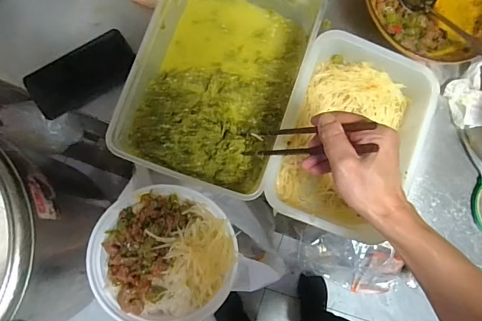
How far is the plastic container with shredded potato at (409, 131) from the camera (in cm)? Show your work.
Endpoints: (382, 46), (318, 228)
True span ≈ 29.0 cm
Apparent span = √((382 − 318)² + (228 − 46)²) = 193 px
Focal length ≈ 370 px
Distance from the camera = focal length × true span ÷ apparent span = 370 × 29.0 ÷ 193 = 55.6 cm
